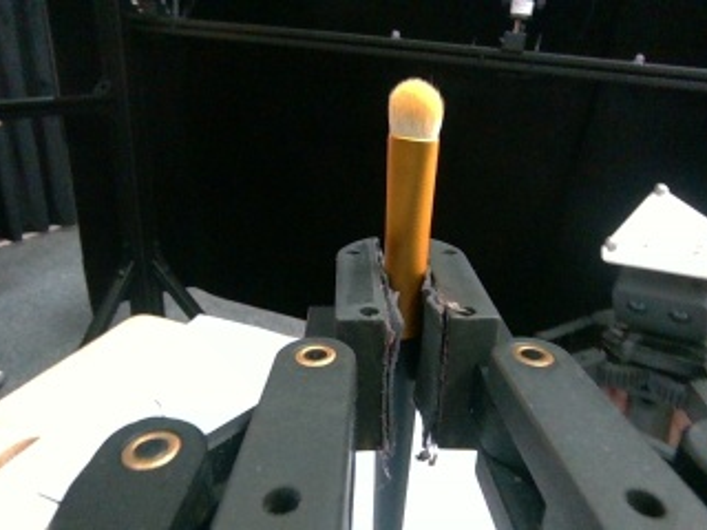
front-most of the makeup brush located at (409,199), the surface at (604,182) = makeup brush located at (409,199)
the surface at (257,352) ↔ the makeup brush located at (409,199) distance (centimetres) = 51
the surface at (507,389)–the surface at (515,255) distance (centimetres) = 124
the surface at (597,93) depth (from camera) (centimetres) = 104
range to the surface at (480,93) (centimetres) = 113
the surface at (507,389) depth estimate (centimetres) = 7
